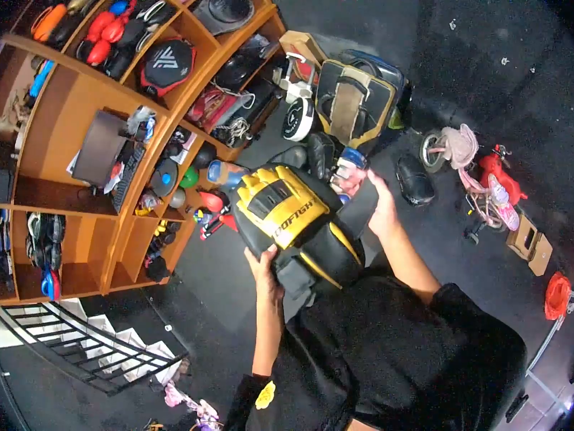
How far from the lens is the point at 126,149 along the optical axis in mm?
1052

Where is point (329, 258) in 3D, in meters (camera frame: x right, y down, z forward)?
(0.095, 0.095, 0.480)

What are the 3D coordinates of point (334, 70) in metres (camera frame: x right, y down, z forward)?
(0.270, -0.831, 1.051)

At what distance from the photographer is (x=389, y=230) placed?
1.386ft

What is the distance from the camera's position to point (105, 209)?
42.88 inches

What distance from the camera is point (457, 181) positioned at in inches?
43.00

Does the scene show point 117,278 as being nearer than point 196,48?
No

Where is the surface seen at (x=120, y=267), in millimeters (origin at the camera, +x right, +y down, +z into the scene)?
(-1310, 396, 1340)

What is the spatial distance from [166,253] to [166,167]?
31.66 inches

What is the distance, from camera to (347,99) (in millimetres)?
1124

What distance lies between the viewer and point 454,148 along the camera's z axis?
706 mm

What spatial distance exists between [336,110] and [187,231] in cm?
149.7

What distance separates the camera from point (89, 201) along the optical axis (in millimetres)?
1103

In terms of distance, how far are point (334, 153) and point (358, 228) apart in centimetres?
102.0

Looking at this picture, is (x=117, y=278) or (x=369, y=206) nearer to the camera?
(x=369, y=206)

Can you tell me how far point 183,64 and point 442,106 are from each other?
1536mm

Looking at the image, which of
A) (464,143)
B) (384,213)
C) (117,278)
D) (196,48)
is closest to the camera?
(384,213)

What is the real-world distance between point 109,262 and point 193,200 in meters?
0.861

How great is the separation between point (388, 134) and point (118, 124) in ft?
6.015

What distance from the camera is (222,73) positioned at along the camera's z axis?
131.3 centimetres

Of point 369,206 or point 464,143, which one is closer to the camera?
point 369,206

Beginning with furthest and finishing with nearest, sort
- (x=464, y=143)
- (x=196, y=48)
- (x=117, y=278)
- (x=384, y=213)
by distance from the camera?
(x=117, y=278), (x=196, y=48), (x=464, y=143), (x=384, y=213)

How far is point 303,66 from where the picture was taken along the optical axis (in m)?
1.389
